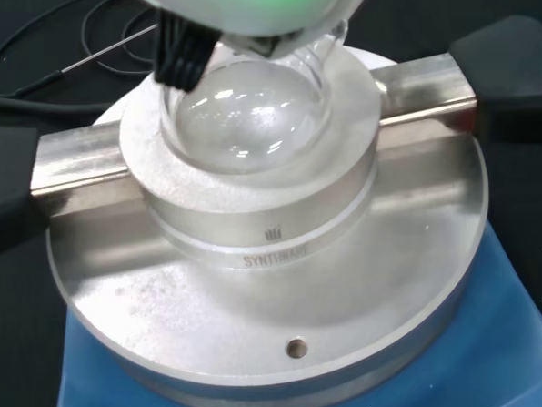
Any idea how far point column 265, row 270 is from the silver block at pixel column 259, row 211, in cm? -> approximately 2.5 cm
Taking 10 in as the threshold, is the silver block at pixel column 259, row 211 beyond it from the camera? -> no
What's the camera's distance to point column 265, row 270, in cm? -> approximately 16.2 cm
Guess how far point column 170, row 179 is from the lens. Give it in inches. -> approximately 6.0 in
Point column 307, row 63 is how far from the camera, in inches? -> approximately 6.8 in
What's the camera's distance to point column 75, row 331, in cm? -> approximately 19.6 cm
